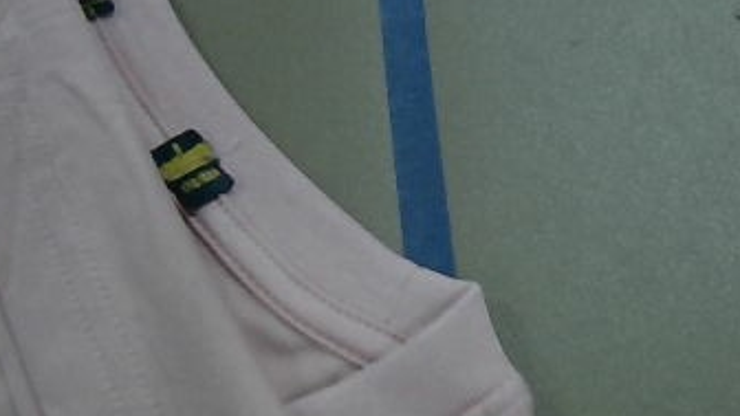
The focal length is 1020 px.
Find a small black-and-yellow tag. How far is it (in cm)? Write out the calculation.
Position in the image: (192, 168)
Opposite edges: (166, 186), (216, 154)
Size in pixels = √((216 - 166)² + (186 - 154)²) = 59 px
Physical size ≈ 1.2 cm
Depth = focal length × physical size / size in pixels = 1020 × 1.2 / 59 = 20.7 cm
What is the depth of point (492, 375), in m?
0.191
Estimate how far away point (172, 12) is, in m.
0.232
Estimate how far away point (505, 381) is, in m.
0.191
